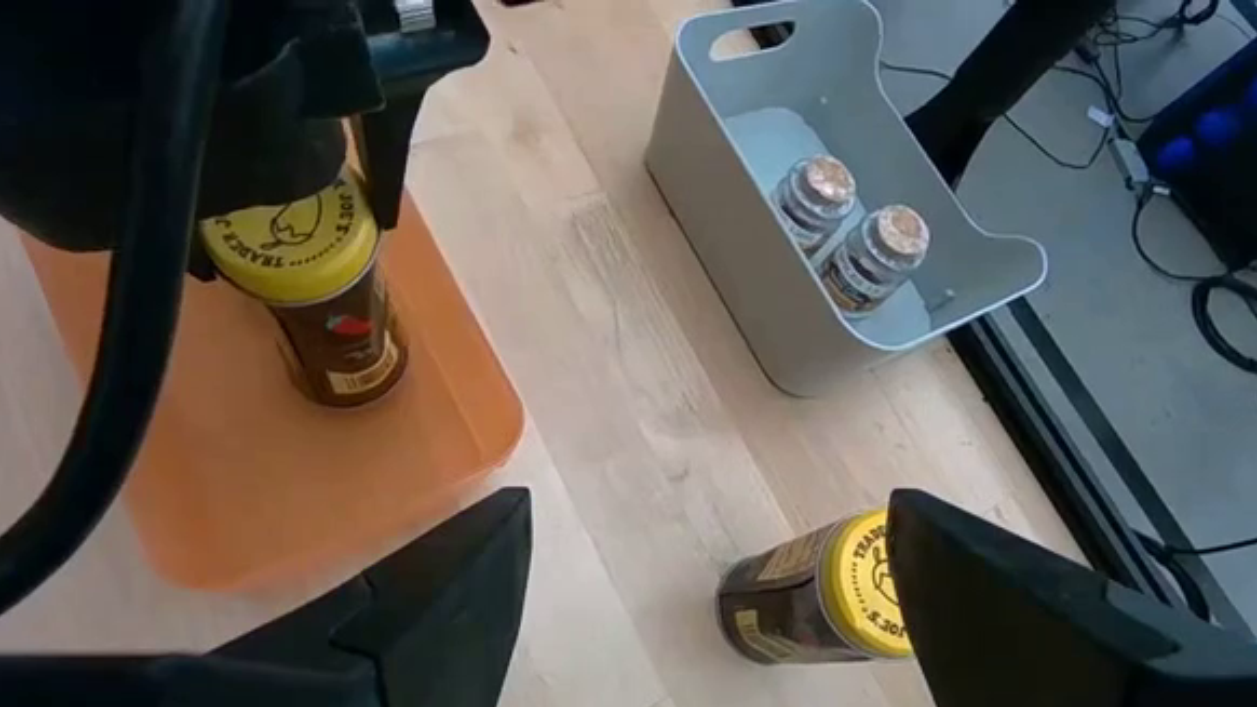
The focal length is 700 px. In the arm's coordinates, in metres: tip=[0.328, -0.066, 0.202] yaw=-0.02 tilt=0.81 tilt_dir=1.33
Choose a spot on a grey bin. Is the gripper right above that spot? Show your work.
Grey bin: pixel (772, 107)
Going straight down, the gripper lands at: (557, 636)
Gap right in the image ≈ 0.116 m
Gap up in the image ≈ 0.320 m
Image right, in the arm's axes = (cos(yaw), sin(yaw)) = (cos(-0.02), sin(-0.02)) = (1.000, -0.020)
Image up, in the arm's axes = (-sin(yaw), cos(yaw)) = (0.020, 1.000)
Move = gap right * image right + gap up * image up = 0.116 * (1.000, -0.020) + 0.320 * (0.020, 1.000) = (0.122, 0.318) m
New position = tip + move = (0.328, -0.066) + (0.122, 0.318) = (0.450, 0.252) m
Distance to move = sqrt(0.122^2 + 0.318^2) = 0.341 m
Lined up (within 0.02 m)? 0.341 >= 0.02, so no
